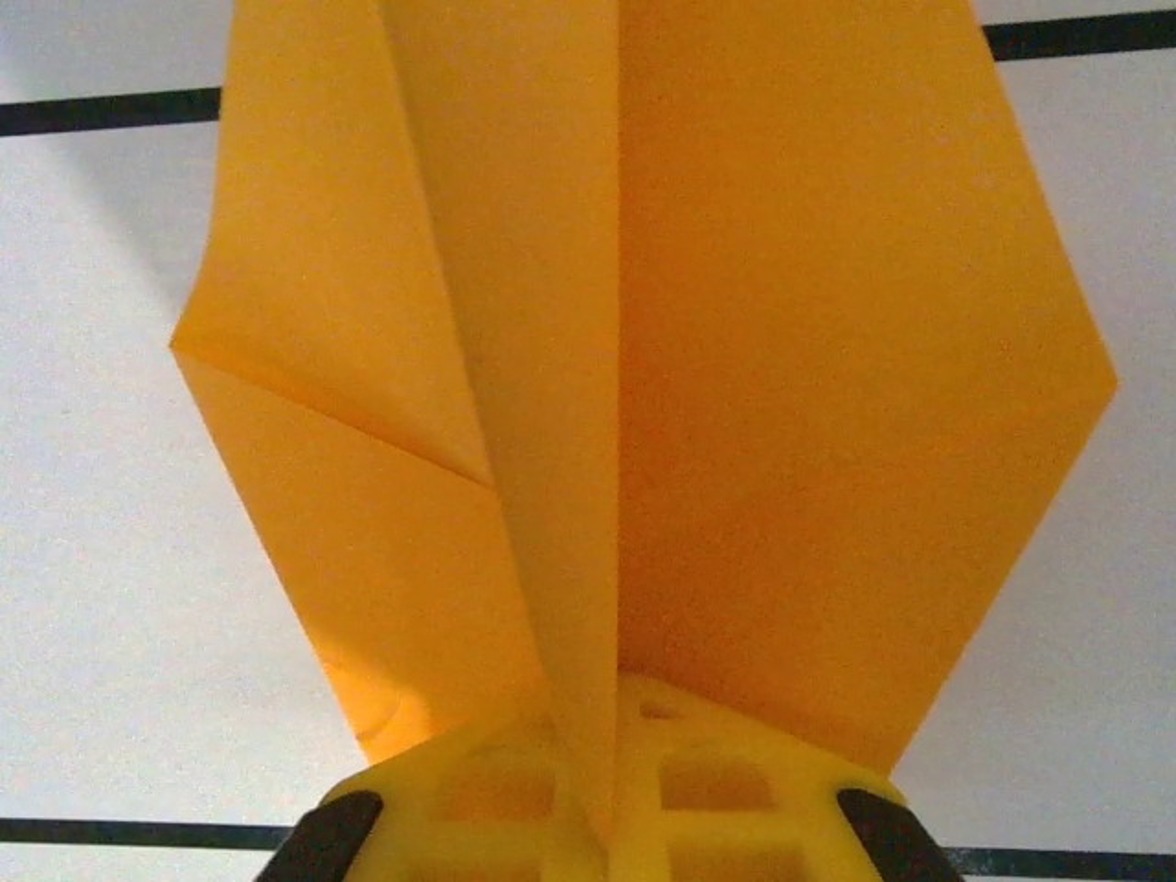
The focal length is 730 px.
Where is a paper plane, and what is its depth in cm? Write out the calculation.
Position in the image: (807, 368)
Edge pixels: (215, 441), (1086, 441)
Size in pixels = 1086 − 215 = 871 px
Physical size ≈ 11.0 cm
Distance from the camera = focal length × physical size / size in pixels = 730 × 11.0 / 871 = 9.2 cm
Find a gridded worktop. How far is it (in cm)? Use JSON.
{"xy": [109, 607], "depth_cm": 10.2}
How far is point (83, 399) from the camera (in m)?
0.10
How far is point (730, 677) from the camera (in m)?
0.10
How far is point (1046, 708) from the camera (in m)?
0.09
